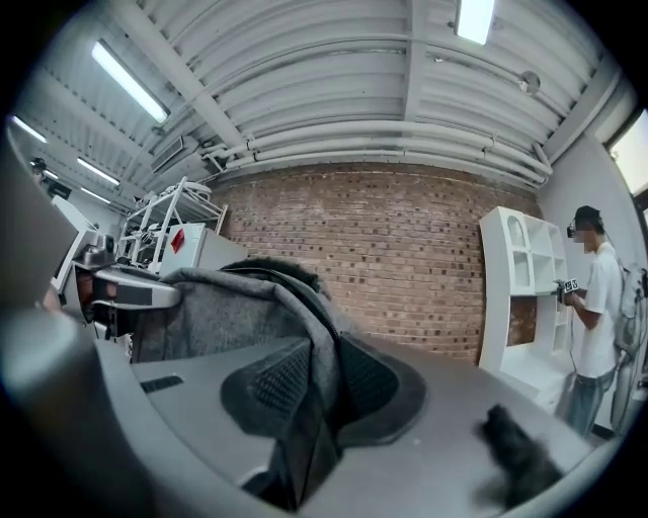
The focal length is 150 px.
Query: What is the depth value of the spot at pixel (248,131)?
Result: About 152.6 centimeters
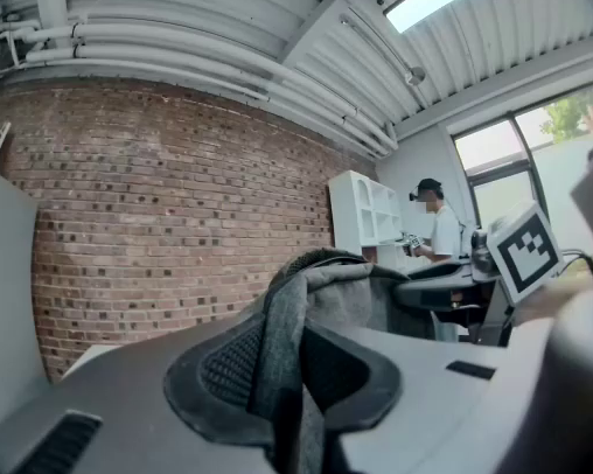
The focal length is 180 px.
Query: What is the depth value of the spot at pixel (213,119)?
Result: About 110.3 centimeters
